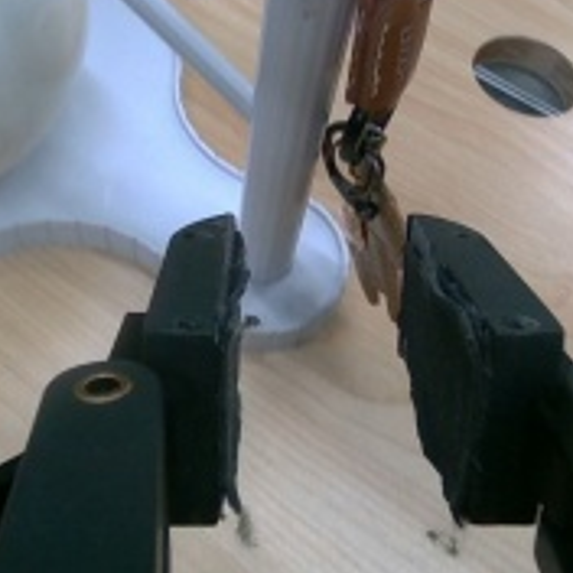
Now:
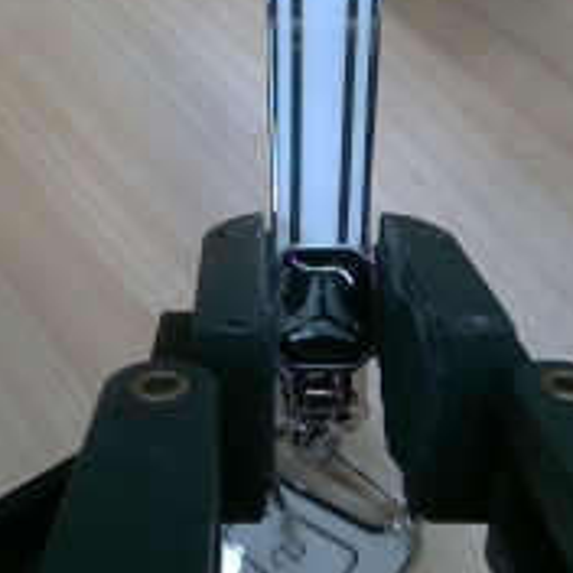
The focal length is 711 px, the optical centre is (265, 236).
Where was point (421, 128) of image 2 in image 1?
out of view
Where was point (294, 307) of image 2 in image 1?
moved
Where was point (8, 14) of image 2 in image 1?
out of view
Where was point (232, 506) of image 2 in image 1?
on the gripper
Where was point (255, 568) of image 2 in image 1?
out of view
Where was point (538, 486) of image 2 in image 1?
on the gripper
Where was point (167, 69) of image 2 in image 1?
out of view
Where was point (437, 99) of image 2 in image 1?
out of view
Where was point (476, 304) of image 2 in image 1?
on the gripper
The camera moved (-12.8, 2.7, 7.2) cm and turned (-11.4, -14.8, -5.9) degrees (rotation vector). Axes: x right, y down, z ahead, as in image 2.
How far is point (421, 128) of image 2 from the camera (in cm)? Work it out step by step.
Match in image 1: out of view, so can't triangulate
Depth by eye ≈ 17.6 cm
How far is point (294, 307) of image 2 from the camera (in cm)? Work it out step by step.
Match in image 1: it moved, so can't triangulate
Depth by eye ≈ 9.7 cm
